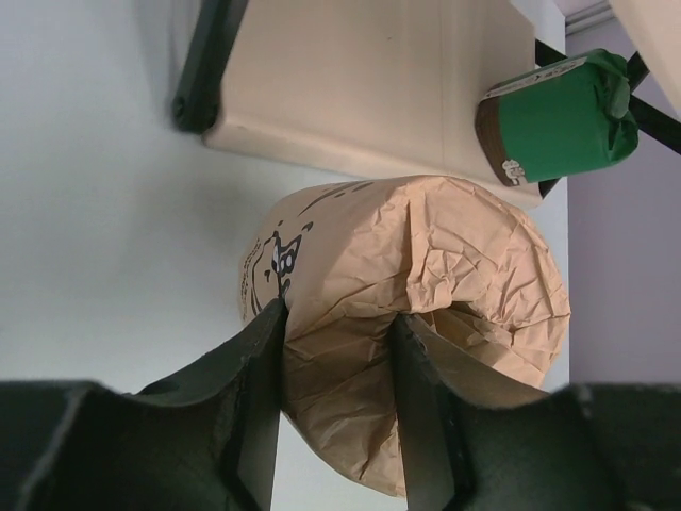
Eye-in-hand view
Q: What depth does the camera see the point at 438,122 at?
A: About 0.395 m.
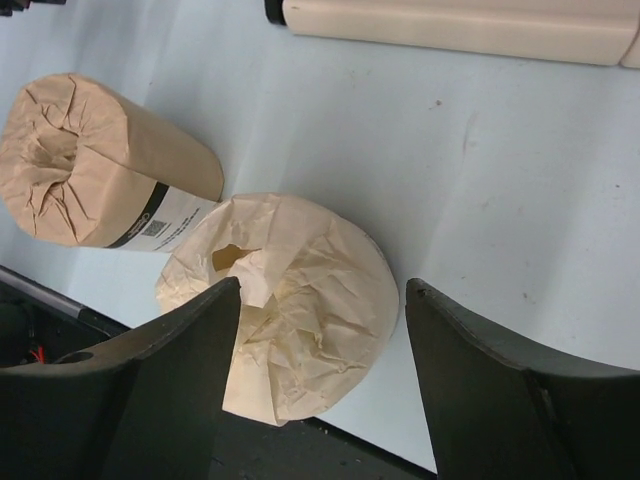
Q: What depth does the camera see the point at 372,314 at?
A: About 0.184 m.
